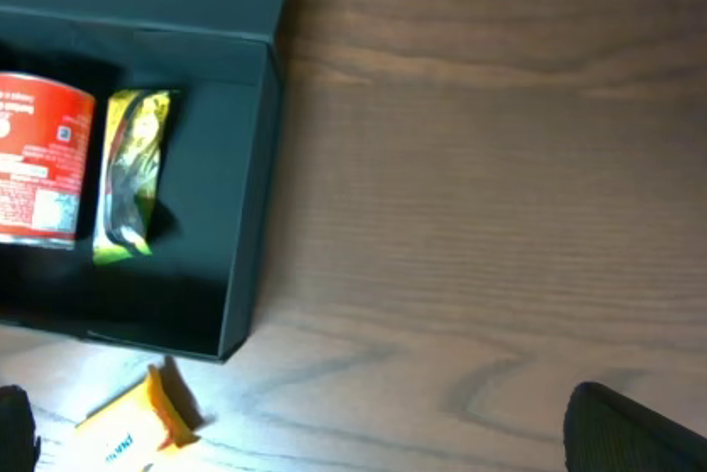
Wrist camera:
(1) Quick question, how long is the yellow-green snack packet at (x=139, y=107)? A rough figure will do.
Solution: 11 cm.
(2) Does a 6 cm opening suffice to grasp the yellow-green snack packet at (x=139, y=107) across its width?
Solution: Yes.
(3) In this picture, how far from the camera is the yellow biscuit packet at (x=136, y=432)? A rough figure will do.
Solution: 35 cm.
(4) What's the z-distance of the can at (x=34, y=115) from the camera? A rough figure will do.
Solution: 33 cm.
